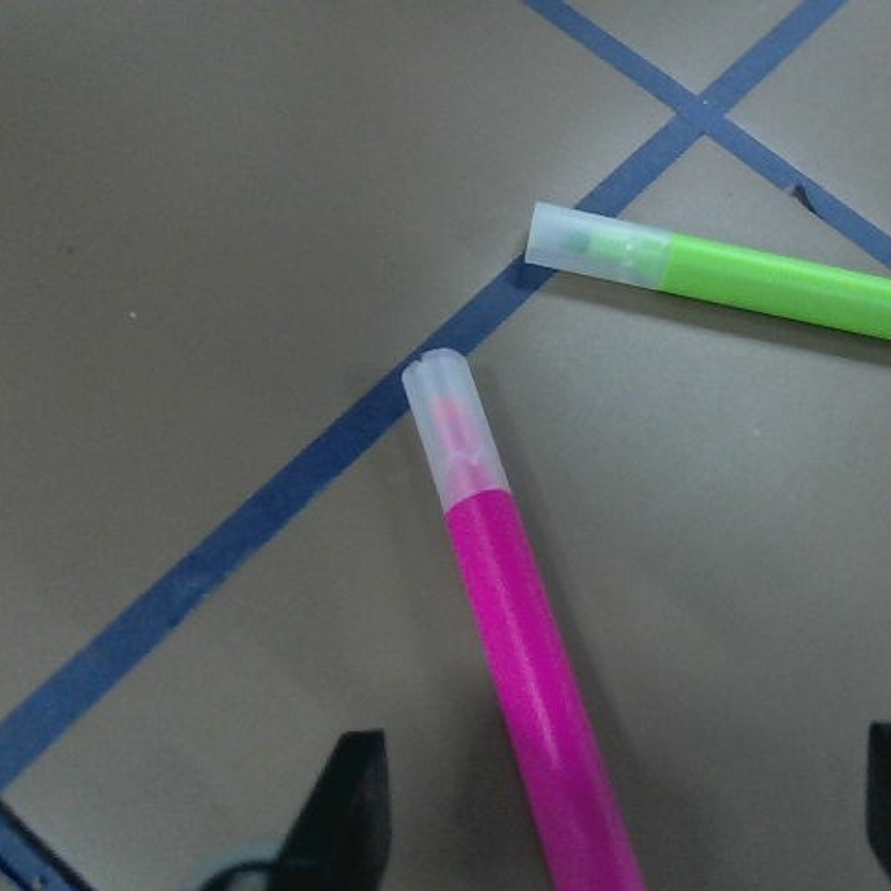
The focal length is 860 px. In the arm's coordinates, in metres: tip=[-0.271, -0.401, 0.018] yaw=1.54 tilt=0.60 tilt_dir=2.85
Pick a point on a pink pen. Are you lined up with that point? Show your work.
Pink pen: at (528, 689)
Spot straight below the gripper: (611, 762)
Offset right in the image ~ -0.016 m
Offset up in the image ~ 0.014 m
Image right, in the arm's axes = (cos(yaw), sin(yaw)) = (cos(1.54), sin(1.54)) = (0.031, 1.000)
Image up, in the arm's axes = (-sin(yaw), cos(yaw)) = (-1.000, 0.031)
Move = offset right * image right + offset up * image up = -0.016 * (0.031, 1.000) + 0.014 * (-1.000, 0.031) = (-0.014, -0.016) m
New position = tip + move = (-0.271, -0.401) + (-0.014, -0.016) = (-0.285, -0.417) m
Length of the move = sqrt((-0.014)**2 + (-0.016)**2) = 0.021 m
Lined up (within 0.02 m)? 0.021 >= 0.02, so no
